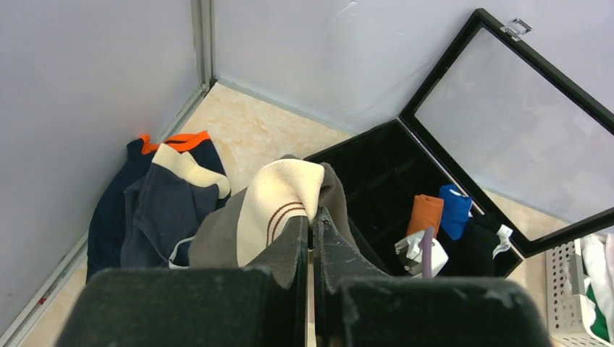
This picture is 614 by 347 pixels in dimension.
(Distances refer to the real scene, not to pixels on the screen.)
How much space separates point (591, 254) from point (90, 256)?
0.837m

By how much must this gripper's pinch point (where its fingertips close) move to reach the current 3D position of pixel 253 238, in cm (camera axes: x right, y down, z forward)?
(-2.8, 1.2, 0.0)

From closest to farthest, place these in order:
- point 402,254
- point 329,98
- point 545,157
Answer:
point 402,254
point 545,157
point 329,98

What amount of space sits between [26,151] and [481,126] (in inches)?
25.57

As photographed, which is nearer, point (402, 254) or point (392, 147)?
point (402, 254)

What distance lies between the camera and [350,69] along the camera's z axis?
2.018ft

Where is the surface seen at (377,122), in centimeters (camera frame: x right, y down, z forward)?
(14.6, -11.4, 70.0)

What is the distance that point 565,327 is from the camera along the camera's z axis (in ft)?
1.745

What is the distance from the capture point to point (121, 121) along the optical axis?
494 mm

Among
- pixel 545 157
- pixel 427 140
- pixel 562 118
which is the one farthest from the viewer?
pixel 427 140

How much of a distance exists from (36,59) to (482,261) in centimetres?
67.6

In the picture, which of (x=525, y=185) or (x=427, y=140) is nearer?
(x=525, y=185)

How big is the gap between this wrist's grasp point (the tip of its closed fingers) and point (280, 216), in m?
0.018

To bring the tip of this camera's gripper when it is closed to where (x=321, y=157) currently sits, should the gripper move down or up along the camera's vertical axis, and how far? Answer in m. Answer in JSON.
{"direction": "up", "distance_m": 0.048}

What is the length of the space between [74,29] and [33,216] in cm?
23.9

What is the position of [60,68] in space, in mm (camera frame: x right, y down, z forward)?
(-287, -120, 352)

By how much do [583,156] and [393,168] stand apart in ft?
0.935

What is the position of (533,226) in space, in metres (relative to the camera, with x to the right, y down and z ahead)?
(0.383, 0.092, 0.536)

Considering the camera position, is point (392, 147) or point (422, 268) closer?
point (422, 268)

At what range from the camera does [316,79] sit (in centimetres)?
65.8

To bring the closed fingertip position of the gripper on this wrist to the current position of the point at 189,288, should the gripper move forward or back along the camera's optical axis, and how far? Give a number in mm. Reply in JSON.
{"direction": "back", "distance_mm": 116}

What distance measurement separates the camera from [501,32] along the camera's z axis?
1.476 ft

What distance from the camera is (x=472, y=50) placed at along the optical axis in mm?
498

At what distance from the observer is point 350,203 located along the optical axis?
0.556m

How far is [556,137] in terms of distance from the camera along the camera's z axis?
45.4cm

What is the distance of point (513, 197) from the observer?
55.3cm

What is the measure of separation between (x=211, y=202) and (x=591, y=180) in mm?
569
